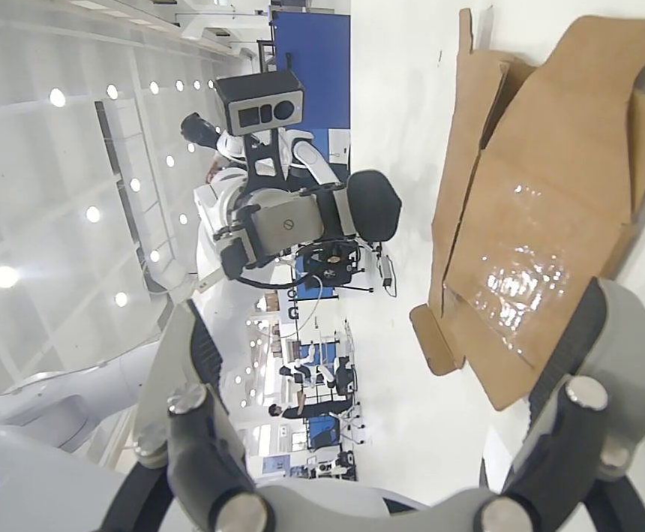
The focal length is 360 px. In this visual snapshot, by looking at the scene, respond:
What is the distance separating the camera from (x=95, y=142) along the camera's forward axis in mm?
5539

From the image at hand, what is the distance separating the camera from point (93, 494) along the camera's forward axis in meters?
0.419

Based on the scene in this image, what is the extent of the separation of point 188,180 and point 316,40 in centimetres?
624.4

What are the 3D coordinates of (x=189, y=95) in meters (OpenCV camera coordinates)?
(-2.339, -3.081, 6.771)

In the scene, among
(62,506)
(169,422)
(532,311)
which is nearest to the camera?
(169,422)

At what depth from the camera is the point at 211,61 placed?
6.667 m

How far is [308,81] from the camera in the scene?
143.6 cm

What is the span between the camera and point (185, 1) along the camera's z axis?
19.300 ft

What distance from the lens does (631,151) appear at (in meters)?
0.101

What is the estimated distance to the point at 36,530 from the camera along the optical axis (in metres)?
0.366

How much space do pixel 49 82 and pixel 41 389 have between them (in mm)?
5859

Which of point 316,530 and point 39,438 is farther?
point 39,438

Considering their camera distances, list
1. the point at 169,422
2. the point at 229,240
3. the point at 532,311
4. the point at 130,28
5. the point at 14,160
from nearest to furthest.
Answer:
the point at 169,422 → the point at 532,311 → the point at 229,240 → the point at 14,160 → the point at 130,28

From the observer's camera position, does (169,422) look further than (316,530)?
Yes

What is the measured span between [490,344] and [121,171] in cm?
689.5

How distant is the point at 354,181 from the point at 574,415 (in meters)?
0.244

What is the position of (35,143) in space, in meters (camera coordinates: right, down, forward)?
(-3.483, -1.499, 4.651)

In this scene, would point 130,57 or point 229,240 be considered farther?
point 130,57

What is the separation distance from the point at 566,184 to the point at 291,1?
665.1 centimetres

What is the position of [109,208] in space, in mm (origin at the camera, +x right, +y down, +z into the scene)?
(-3165, -882, 5733)

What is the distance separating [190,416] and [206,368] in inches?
0.87

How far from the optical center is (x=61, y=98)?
5.010m

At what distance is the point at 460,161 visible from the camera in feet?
0.624
